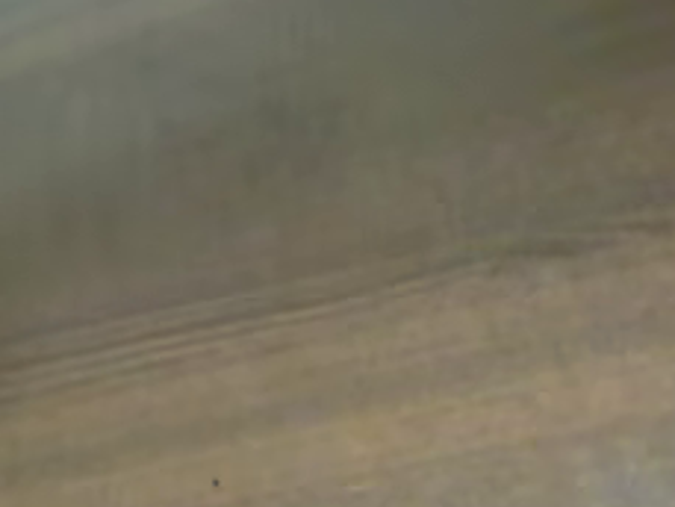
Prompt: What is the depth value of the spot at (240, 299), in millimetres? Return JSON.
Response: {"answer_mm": 598}

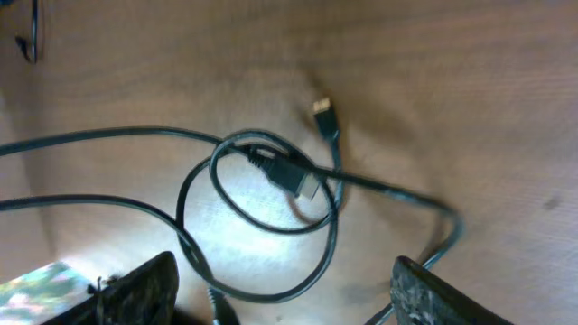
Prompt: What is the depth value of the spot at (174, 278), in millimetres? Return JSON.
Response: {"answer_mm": 95}

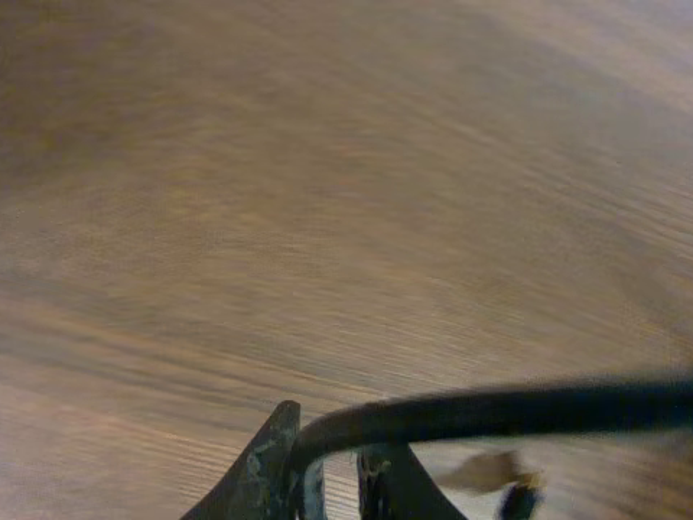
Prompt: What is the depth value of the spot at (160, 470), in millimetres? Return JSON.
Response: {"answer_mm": 197}

